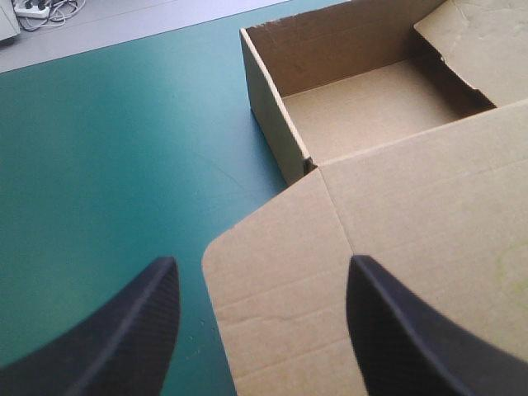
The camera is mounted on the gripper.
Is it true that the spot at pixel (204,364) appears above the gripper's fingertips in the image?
no
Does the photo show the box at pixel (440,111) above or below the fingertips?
above
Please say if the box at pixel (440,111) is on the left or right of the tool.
right
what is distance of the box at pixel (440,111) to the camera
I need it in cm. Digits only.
41.3
